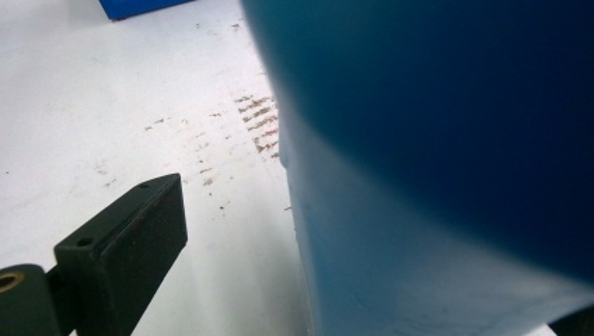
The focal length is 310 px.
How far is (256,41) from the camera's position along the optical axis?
291mm

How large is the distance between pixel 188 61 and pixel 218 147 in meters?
0.117

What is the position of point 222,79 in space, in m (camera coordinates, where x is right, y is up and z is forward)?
(-0.064, 0.078, 0.266)

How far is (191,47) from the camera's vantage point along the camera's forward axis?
298 millimetres

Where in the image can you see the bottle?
(436, 160)

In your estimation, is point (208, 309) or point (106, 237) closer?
point (106, 237)

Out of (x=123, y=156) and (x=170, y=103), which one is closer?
(x=123, y=156)

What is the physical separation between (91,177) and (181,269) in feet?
0.332

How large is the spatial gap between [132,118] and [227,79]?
84 mm

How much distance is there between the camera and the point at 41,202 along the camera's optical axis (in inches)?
7.85

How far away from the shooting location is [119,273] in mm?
63

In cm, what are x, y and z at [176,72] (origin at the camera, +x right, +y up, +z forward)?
(-11.0, 8.7, 27.6)

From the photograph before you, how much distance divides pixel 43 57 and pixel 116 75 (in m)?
0.096

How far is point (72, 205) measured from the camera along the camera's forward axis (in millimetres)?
197

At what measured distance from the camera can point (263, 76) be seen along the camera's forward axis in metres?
0.265

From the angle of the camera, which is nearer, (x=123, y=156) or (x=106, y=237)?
(x=106, y=237)

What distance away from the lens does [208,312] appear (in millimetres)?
154

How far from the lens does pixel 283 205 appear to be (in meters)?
0.188
